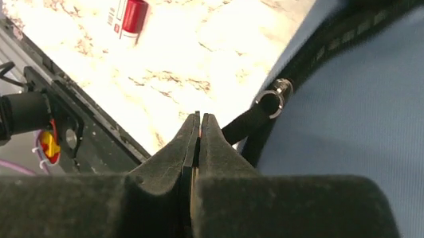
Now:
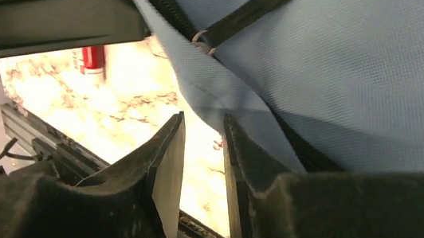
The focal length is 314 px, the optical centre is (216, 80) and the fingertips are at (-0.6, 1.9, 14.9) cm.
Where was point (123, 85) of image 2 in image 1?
[154, 57]
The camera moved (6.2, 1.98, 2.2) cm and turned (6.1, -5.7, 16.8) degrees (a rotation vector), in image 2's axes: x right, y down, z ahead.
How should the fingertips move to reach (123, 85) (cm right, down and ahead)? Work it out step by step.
Same point in image 1: (154, 57)
Lens distortion: small
Corrected for the turn = (154, 57) rotated by (-6.1, 5.7, -16.8) degrees = (186, 104)
Parallax in x = 186 - 123 = 63 px
Pixels from centre = 186 - 216 = -30 px
Depth = (focal length × move right - pixels from centre × move ahead) / parallax = (314 × 6.2 - (-30) × 2.2) / 63 = (1946.8 - (-66)) / 63 = 2012.8 / 63 = 31.9 cm
Right of the camera = (x - centre x) × depth / focal length = (123 - 216) × 31.9 / 314 = -9.4 cm
Down from the camera = (y - centre y) × depth / focal length = (85 - 80) × 31.9 / 314 = 0.5 cm
Offset = (right, down, depth) - fingertips = (-9.4, 0.5, 31.9) - (-0.6, 1.9, 14.9) = (-8.8, -1.4, 17.0) cm
Between the fingers? no
